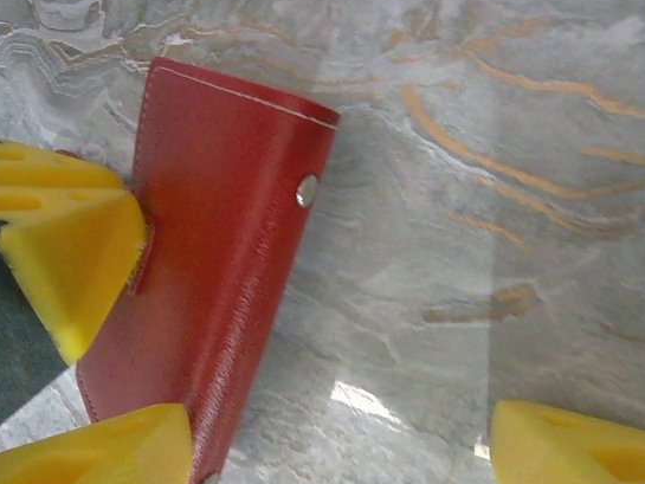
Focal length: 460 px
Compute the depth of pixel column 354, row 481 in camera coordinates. 11.3 centimetres
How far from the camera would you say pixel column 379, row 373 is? 10.7 centimetres
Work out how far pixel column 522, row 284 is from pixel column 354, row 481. 6.4 centimetres
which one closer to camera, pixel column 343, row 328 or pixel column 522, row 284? pixel column 522, row 284
